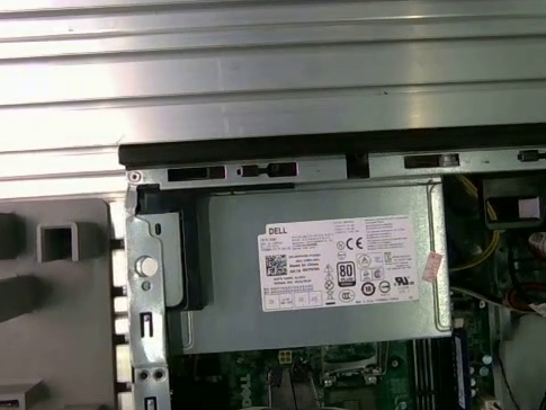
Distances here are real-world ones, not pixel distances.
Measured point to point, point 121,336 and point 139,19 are 0.270 meters apart.
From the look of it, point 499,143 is 0.214 meters from the camera.
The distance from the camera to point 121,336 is 0.367 meters.
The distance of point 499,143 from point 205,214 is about 0.145 meters.
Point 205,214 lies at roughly 0.216 meters from the camera.
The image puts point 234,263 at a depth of 0.216 meters.
